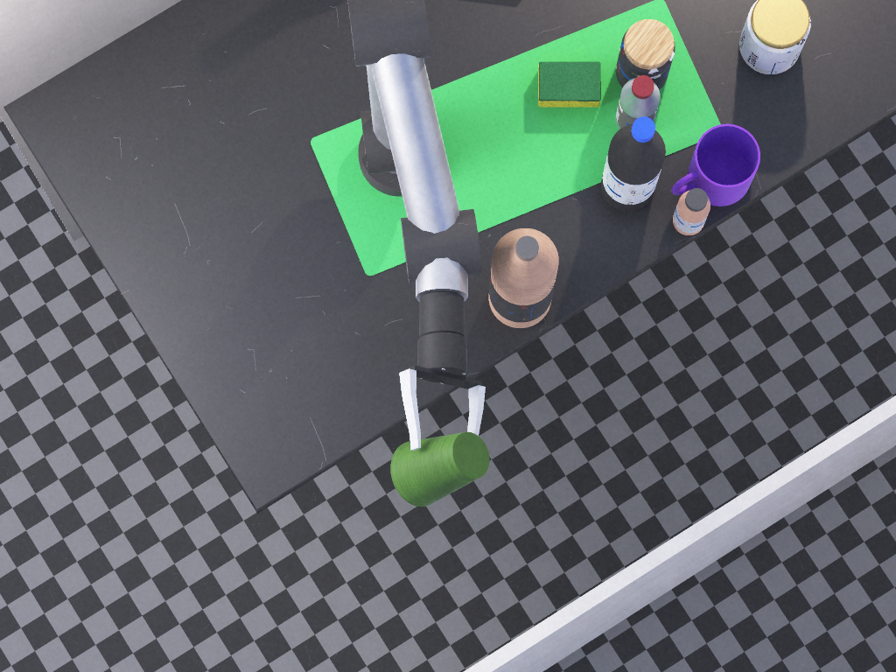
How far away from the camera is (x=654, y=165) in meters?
3.584

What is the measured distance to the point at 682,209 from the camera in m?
3.682

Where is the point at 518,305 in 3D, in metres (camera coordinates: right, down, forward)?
(0.094, -0.040, 3.599)

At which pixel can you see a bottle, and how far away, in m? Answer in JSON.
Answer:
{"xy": [691, 212], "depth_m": 3.672}

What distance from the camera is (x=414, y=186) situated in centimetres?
343.5

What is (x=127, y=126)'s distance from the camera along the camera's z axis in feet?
12.469

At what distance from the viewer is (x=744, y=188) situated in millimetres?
3716

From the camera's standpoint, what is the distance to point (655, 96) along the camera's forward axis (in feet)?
12.059

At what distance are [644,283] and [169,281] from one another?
1.105m

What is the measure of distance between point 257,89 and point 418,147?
1.548ft

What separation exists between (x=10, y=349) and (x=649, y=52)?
1.415 m

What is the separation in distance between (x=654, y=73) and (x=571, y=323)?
945 millimetres

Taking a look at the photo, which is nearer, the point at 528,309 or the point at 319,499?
the point at 528,309

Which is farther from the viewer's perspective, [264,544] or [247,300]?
[264,544]

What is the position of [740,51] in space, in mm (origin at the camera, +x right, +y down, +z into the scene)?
(416, -405, 3816)

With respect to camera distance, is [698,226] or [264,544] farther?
[264,544]

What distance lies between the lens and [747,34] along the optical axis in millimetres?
3733

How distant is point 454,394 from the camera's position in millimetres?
4552
